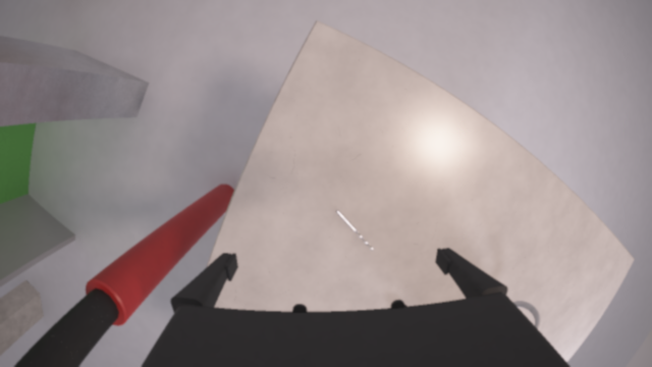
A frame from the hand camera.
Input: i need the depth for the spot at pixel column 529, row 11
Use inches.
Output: 33.8 inches.
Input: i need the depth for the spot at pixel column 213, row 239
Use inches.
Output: 40.7 inches.
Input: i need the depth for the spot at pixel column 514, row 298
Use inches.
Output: 14.3 inches.
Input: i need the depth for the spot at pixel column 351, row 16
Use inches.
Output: 34.4 inches.
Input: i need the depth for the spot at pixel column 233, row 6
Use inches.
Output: 33.5 inches.
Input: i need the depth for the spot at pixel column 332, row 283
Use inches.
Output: 13.5 inches.
